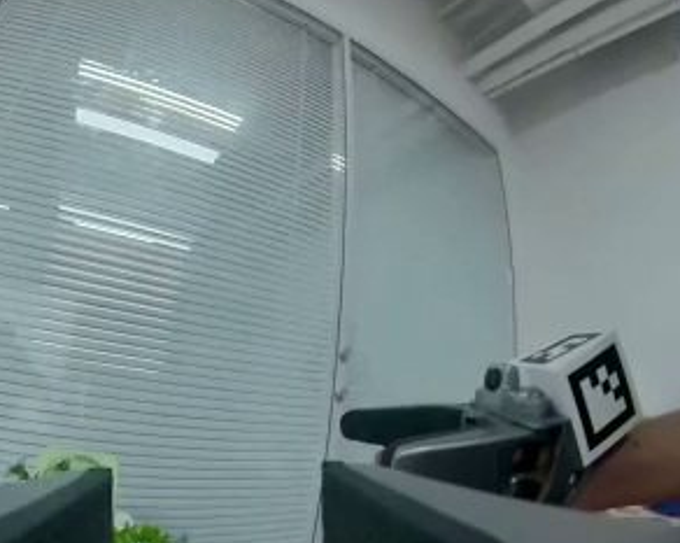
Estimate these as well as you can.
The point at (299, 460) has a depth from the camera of 69.6 centimetres.
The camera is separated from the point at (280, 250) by 77.4 centimetres.
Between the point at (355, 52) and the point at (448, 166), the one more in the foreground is the point at (355, 52).
